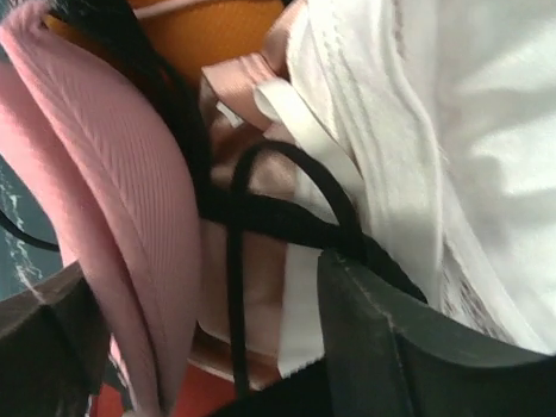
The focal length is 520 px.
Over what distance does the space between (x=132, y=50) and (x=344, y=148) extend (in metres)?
0.07

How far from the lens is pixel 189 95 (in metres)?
0.15

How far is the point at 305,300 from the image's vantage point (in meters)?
0.15

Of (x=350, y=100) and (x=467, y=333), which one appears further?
(x=350, y=100)

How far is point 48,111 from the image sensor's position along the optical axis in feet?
0.36

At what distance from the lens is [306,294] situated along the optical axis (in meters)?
0.15

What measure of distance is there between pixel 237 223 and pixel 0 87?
73mm

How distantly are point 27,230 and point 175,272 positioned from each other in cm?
23.2

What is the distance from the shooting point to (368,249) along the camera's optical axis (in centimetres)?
12.8

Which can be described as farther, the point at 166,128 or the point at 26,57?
the point at 166,128

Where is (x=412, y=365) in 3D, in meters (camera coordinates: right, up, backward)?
(0.017, -0.020, -0.068)

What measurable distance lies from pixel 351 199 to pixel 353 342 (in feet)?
0.13

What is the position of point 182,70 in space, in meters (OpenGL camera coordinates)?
(-0.029, 0.042, -0.156)

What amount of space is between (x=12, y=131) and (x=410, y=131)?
86 mm

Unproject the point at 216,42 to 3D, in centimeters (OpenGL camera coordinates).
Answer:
(-1.9, 5.0, -15.3)

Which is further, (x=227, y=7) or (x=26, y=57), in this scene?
(x=227, y=7)

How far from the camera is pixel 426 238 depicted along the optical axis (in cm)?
11.9

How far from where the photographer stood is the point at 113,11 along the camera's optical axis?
0.439 ft

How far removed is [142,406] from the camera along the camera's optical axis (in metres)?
0.12

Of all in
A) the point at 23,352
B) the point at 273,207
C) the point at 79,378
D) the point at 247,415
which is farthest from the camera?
the point at 273,207

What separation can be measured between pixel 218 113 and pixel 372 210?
0.180 ft

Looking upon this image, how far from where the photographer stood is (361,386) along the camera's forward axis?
9.3 centimetres

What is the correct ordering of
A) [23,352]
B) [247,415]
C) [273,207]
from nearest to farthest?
1. [23,352]
2. [247,415]
3. [273,207]
